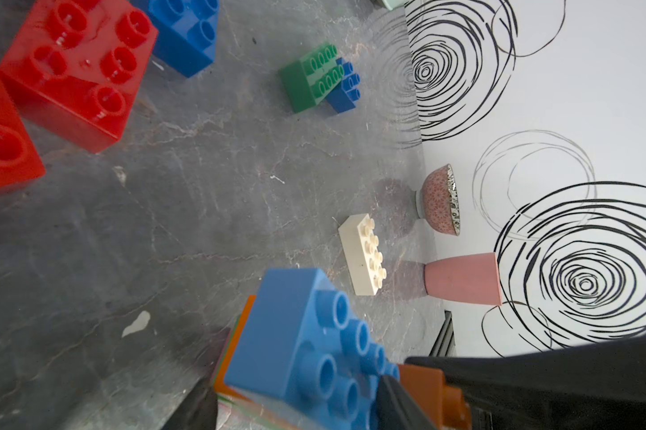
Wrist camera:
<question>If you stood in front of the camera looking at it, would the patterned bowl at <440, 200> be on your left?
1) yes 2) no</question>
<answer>1</answer>
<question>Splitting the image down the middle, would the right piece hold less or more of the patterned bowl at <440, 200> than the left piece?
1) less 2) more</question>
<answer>2</answer>
